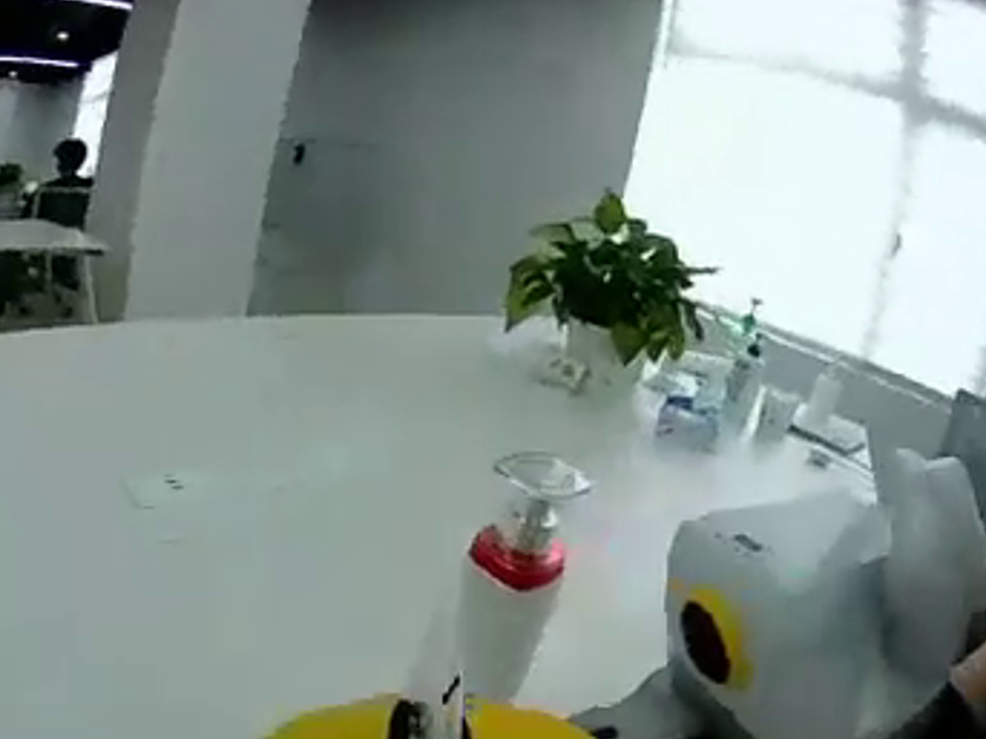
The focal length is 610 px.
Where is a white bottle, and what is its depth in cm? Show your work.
Location: (515, 556)
Endpoints: (465, 560), (558, 590)
Apparent span = sqrt((558 - 465)^2 + (590 - 560)^2) = 98 px
True span: about 4.5 cm
Distance from the camera = focal length * true span / apparent span = 610 * 4.5 / 98 = 28.0 cm
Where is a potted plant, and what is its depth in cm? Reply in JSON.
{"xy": [605, 274], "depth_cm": 102.0}
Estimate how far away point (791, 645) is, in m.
0.099
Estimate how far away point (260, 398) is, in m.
0.749
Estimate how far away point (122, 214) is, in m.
2.343
